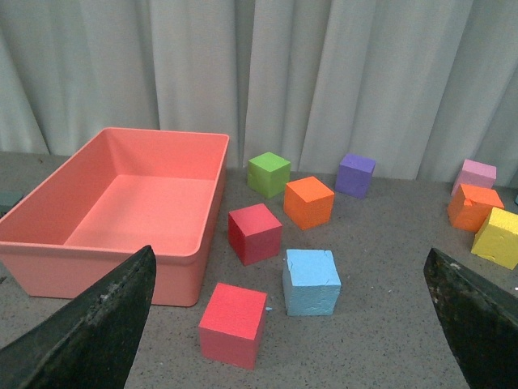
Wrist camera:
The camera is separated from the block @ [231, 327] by 330 millimetres.
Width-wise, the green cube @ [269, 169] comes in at 83 millimetres.
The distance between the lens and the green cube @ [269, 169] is 614 millimetres.
